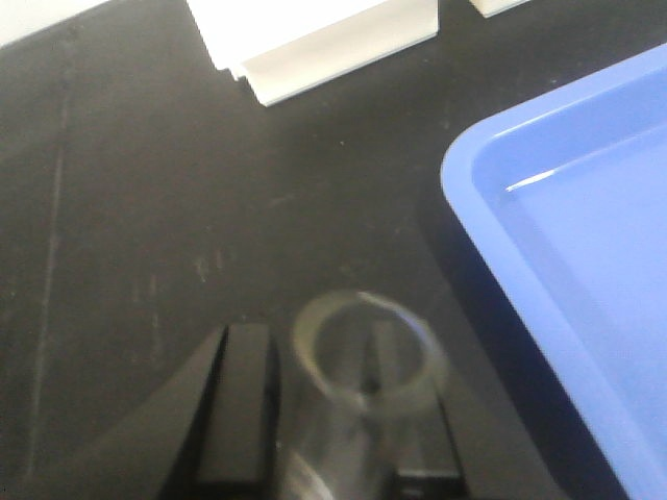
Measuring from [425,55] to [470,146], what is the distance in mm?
124

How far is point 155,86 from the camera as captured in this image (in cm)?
42.9

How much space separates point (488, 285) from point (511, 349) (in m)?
0.032

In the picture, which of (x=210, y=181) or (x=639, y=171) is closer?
(x=639, y=171)

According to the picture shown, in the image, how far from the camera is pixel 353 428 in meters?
0.232

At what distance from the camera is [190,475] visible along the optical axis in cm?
7.0

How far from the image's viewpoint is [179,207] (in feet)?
1.091

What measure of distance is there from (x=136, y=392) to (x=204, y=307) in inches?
2.10

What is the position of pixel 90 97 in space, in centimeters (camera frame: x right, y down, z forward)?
(-20.1, -11.8, 45.2)

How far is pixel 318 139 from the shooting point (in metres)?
0.329

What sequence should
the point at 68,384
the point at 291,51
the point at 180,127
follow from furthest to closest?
the point at 180,127
the point at 291,51
the point at 68,384

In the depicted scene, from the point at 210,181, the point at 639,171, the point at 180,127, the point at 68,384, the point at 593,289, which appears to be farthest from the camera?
the point at 180,127

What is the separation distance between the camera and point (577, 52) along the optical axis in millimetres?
305

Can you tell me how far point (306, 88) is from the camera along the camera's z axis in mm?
341

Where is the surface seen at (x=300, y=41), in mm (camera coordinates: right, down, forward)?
(-10, -113, 302)

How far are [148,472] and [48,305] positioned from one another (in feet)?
0.958

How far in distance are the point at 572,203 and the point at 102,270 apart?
0.887ft

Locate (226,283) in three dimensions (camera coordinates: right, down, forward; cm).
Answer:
(-5.1, 2.9, 28.4)

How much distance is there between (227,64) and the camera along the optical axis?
0.314m

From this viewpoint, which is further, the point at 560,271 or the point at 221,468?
the point at 560,271

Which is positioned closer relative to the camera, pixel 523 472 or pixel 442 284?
pixel 523 472

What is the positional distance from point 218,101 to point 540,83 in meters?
0.226

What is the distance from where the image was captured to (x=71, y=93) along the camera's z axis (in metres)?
0.466
